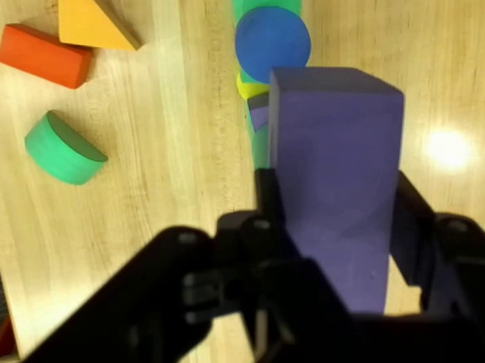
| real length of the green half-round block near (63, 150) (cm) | 7.7 |
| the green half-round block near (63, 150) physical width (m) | 0.051 |
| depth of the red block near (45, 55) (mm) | 458 |
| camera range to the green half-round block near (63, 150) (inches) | 19.1 |
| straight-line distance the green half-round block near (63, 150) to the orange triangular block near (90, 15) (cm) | 13.6 |
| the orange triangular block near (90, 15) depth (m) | 0.452 |
